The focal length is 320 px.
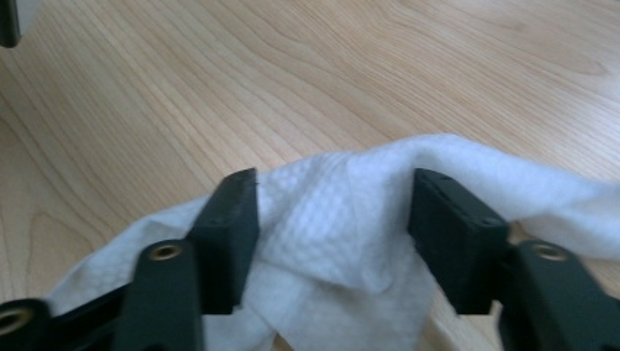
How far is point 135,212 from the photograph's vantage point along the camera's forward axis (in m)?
0.113

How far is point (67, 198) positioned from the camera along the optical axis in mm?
116

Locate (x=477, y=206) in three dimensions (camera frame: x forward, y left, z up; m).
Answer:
(0.072, -0.038, -0.007)

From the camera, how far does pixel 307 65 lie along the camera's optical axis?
0.490ft

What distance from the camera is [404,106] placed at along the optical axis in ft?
0.448

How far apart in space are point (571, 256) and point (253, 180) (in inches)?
2.93

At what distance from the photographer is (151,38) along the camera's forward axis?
0.160 meters

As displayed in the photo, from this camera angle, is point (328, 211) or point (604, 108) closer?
point (328, 211)

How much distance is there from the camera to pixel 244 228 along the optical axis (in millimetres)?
77

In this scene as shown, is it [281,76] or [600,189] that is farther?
[281,76]

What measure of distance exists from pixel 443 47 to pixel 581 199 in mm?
94

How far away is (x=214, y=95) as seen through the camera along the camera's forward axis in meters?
0.140

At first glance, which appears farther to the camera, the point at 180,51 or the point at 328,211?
the point at 180,51

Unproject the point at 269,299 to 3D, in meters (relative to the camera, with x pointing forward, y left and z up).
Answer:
(0.087, 0.011, -0.034)

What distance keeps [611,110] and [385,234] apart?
4.85 inches

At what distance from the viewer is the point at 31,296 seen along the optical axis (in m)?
0.099

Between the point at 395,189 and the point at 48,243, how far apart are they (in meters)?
0.117

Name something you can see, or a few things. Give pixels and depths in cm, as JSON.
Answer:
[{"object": "wipe", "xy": [467, 157], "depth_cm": 9.6}]
